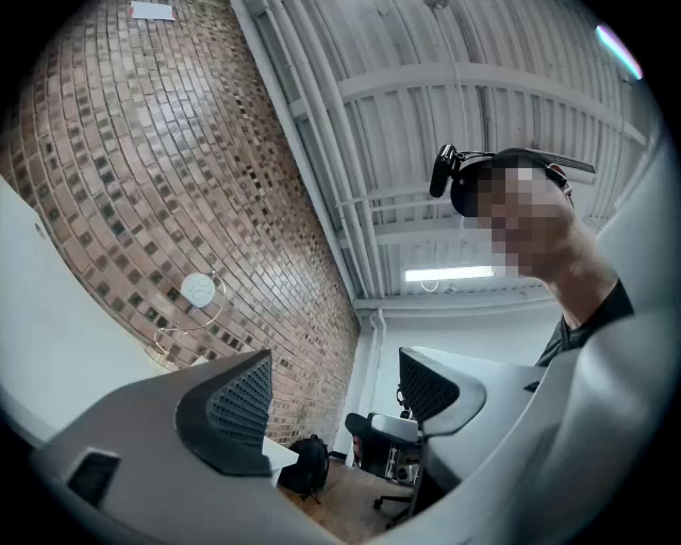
Please report the distance between the lens and the spot at pixel (372, 384).
(A) 2.2 m (B) 4.1 m
A
Please report the distance between the lens and the stand at pixel (197, 293).
(A) 0.1 m (B) 0.3 m (C) 0.5 m
C
Please report the distance between the lens and the spot at pixel (306, 233).
(A) 2.1 m (B) 1.5 m
B
